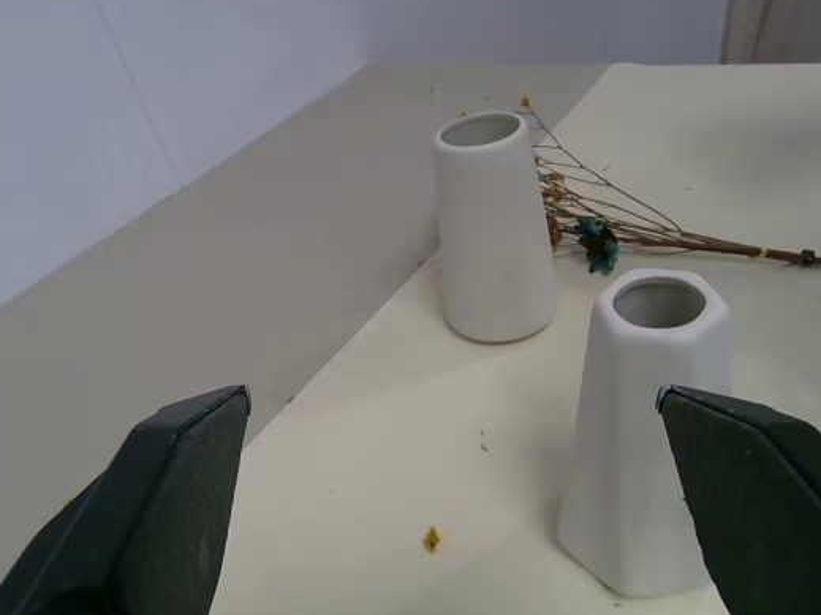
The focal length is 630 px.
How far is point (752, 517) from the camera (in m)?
0.079
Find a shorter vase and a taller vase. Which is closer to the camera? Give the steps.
Shorter vase: at (662, 331), depth ≈ 20.3 cm
Taller vase: at (499, 283), depth ≈ 39.7 cm
Compare the depths: 20.3 < 39.7
Closer to the camera: shorter vase
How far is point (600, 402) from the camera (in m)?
0.230
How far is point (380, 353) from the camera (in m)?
0.454
